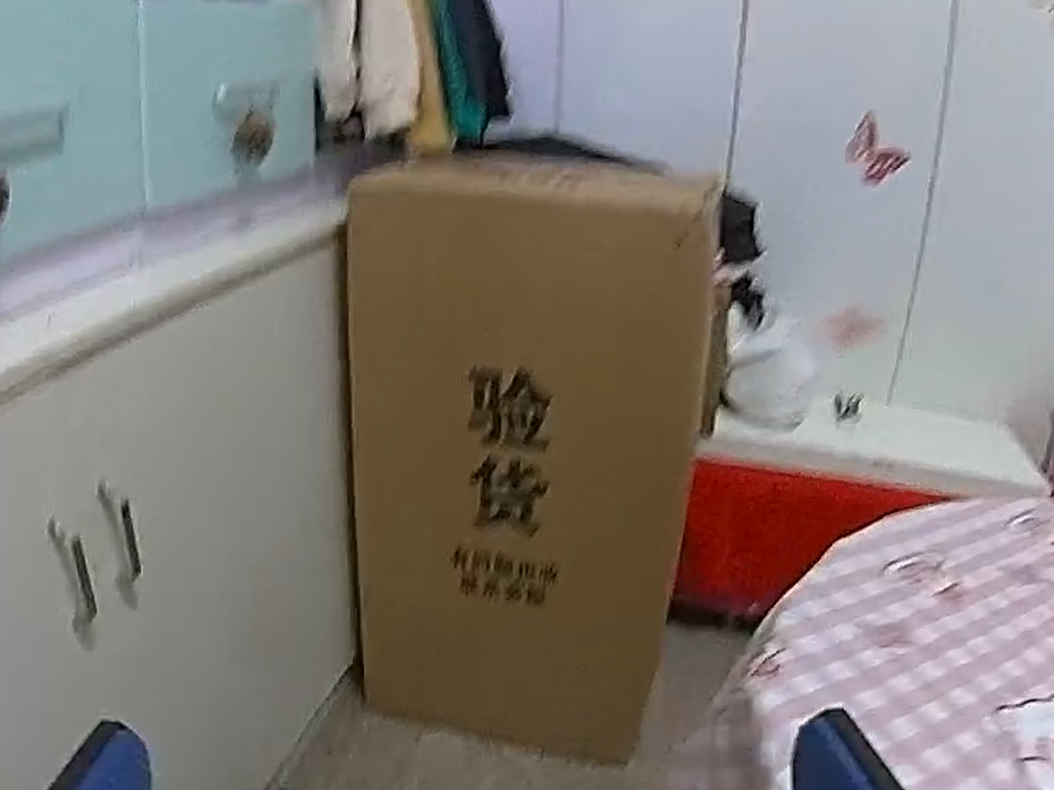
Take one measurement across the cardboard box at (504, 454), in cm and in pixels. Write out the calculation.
Physical size: about 43.5 cm
Opposite edges: (353, 443), (688, 469)
Apparent size = sqrt((688 - 353)^2 + (469 - 443)^2) = 336 px
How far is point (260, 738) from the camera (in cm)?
107.8
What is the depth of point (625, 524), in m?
1.096
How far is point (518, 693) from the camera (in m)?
1.258
